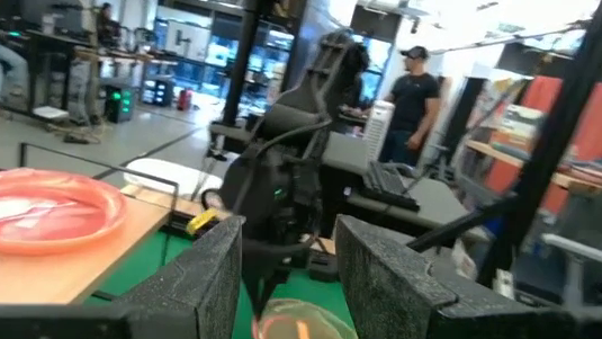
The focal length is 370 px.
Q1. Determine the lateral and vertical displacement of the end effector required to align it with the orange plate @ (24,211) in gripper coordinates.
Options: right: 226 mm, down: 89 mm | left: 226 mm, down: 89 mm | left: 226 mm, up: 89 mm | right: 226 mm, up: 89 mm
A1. left: 226 mm, down: 89 mm

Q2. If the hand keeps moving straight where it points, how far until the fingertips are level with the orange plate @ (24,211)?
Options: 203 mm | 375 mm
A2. 203 mm

